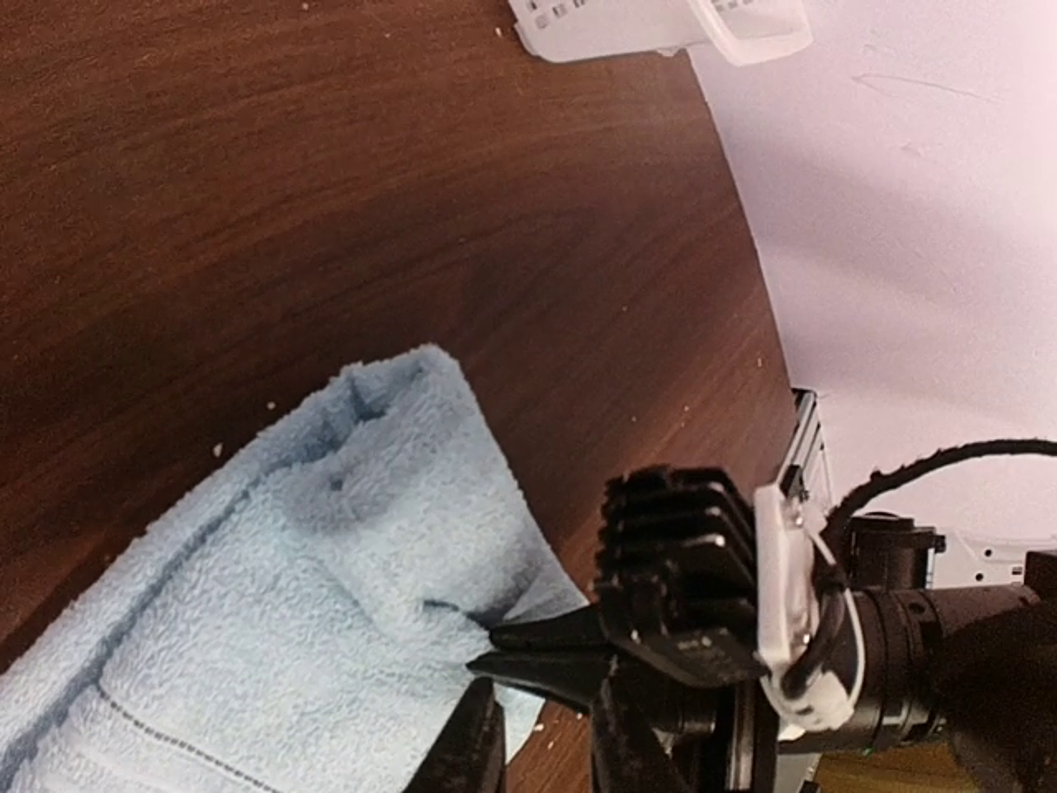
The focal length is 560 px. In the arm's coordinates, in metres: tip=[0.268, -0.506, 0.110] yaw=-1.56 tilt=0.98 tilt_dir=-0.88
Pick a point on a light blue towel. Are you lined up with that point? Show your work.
Light blue towel: at (276, 643)
Where the gripper would land if lowered vertically: (333, 617)
Gap right in the picture ≈ -0.019 m
Gap up in the picture ≈ -0.006 m
Picture right, in the arm's axes = (cos(yaw), sin(yaw)) = (cos(-1.56), sin(-1.56)) = (0.011, -1.000)
Picture up, in the arm's axes = (-sin(yaw), cos(yaw)) = (1.000, 0.011)
Move = gap right × picture right + gap up × picture up = -0.019 × (0.011, -1.000) + (-0.006) × (1.000, 0.011) = (-0.006, 0.019) m
New position = tip + move = (0.268, -0.506) + (-0.006, 0.019) = (0.262, -0.487) m
Distance to move = √((-0.006)² + 0.019²) = 0.01992 m
Lined up (within 0.02 m)? 0.01992 < 0.02, so yes
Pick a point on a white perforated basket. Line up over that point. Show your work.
White perforated basket: at (654, 23)
Where the gripper would land if lowered vertically: (333, 617)
Gap right in the picture ≈ 0.080 m
Gap up in the picture ≈ 0.226 m
Picture right, in the arm's axes = (cos(yaw), sin(yaw)) = (cos(-1.56), sin(-1.56)) = (0.011, -1.000)
Picture up, in the arm's axes = (-sin(yaw), cos(yaw)) = (1.000, 0.011)
Move = gap right × picture right + gap up × picture up = 0.080 × (0.011, -1.000) + 0.226 × (1.000, 0.011) = (0.227, -0.078) m
New position = tip + move = (0.268, -0.506) + (0.227, -0.078) = (0.495, -0.584) m
Distance to move = √(0.227² + (-0.078)²) = 0.240 m
Already lined up (within 0.02 m)? 0.240 ≥ 0.02, so no
